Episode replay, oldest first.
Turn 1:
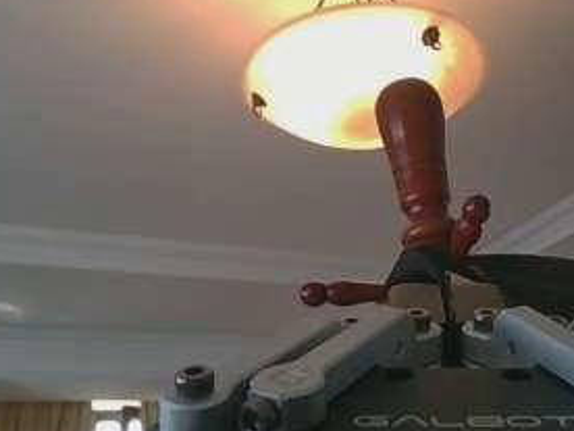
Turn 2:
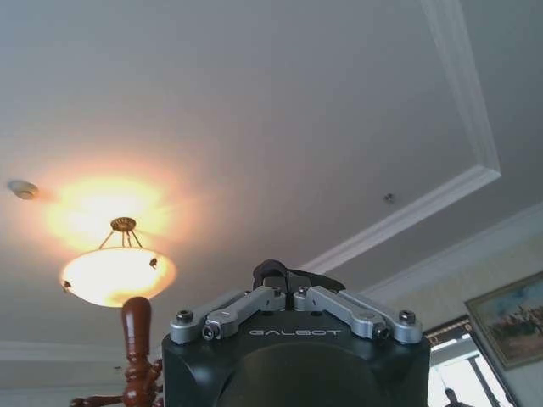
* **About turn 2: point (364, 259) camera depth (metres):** 2.98
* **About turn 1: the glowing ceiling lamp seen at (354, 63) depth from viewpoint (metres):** 1.74
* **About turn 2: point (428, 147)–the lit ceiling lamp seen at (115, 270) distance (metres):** 2.00
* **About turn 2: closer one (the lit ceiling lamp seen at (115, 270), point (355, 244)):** lit ceiling lamp seen at (115, 270)
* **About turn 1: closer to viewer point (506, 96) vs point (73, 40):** point (73, 40)
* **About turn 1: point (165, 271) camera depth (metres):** 3.64
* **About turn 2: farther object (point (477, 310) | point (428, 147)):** point (477, 310)
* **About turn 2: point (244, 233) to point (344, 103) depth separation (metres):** 0.73
